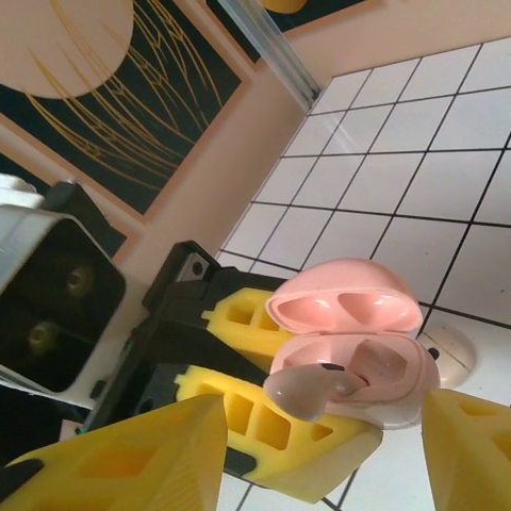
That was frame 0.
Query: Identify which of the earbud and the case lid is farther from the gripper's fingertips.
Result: case lid
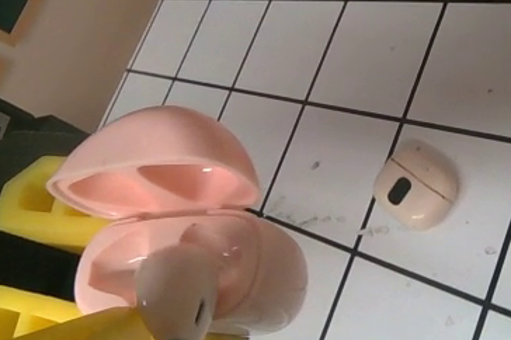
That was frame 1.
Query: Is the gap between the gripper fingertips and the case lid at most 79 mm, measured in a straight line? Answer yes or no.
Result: Yes.
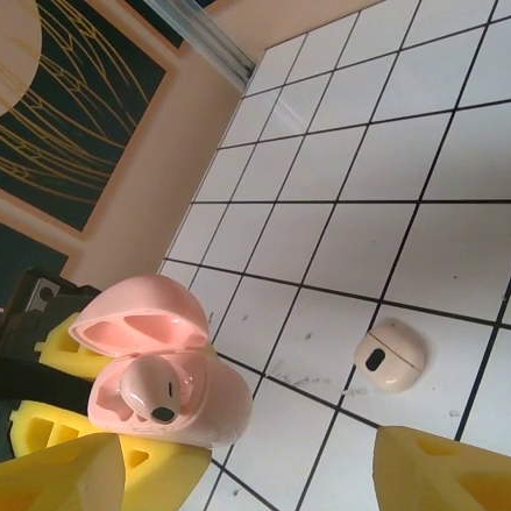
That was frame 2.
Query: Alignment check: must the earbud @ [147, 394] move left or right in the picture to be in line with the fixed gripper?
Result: right
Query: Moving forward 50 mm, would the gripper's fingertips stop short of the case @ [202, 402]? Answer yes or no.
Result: No.
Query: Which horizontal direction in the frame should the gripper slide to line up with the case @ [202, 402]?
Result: left
